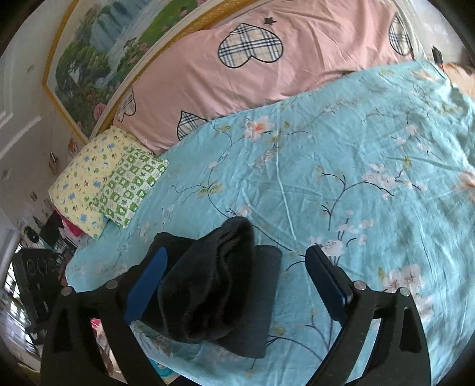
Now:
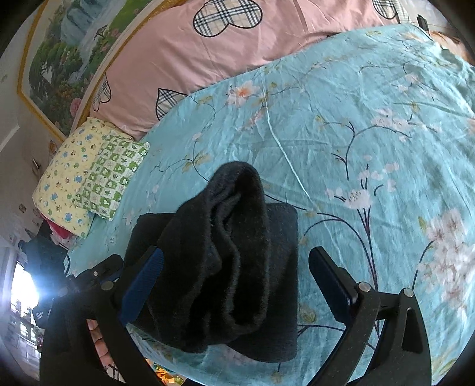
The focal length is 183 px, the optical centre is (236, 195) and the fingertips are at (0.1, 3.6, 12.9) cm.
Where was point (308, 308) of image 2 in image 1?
[279, 324]
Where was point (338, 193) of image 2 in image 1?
[318, 241]
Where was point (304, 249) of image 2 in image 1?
[284, 281]
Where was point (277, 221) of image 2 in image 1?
[264, 259]
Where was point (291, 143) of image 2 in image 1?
[291, 190]
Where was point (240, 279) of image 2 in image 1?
[230, 296]
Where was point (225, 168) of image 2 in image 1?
[229, 221]
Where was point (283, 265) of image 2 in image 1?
[264, 291]
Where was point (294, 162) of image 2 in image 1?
[290, 208]
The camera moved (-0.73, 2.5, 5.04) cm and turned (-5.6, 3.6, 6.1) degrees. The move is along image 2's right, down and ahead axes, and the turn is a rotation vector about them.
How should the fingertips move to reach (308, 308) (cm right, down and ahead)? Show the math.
Match in image 1: (279, 324)
Lens distortion: large, but it has little effect on this depth
Corrected for the turn = (279, 324) rotated by (5.6, -3.6, -6.1) degrees = (276, 293)
Disparity in x = 276 − 308 = -32 px
Pixels from centre = 276 − 236 = 40 px
Depth = (focal length × move right − pixels from centre × move ahead) / disparity = (183 × (-0.73) − 40 × 5.04) / (-32) = (-133.59 − 201.6) / (-32) = -335.19 / (-32) = 10.5 cm
Right of the camera ≈ 5.2 cm
Down from the camera ≈ 8.0 cm
Offset = (right, down, depth) − fingertips = (5.2, 8.0, 10.5) − (0.1, 3.6, 12.9) = (5.1, 4.4, -2.4) cm
Between the fingers? no
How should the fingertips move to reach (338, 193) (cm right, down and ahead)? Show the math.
Match in image 1: (318, 241)
Lens distortion: too large to triangulate
Depth ≈ 14.6 cm
Right of the camera ≈ 9.3 cm
Down from the camera ≈ -0.2 cm
Offset = (right, down, depth) − fingertips = (9.3, -0.2, 14.6) − (0.1, 3.6, 12.9) = (9.2, -3.8, 1.7) cm
Between the fingers? no
